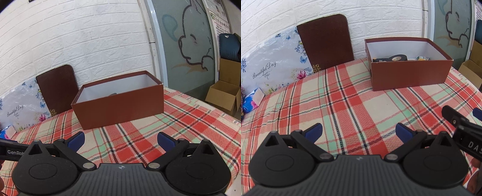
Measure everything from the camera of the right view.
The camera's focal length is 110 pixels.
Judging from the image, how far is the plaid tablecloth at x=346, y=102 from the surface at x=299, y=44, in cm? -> About 33 cm apart.
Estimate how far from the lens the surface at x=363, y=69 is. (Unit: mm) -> 441 mm or so.
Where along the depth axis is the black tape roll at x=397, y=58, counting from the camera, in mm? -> That's 371 mm.
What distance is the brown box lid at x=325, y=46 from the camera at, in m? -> I'd estimate 0.45 m.
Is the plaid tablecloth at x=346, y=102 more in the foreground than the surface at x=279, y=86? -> yep
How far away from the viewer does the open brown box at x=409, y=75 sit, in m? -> 0.31 m or so.
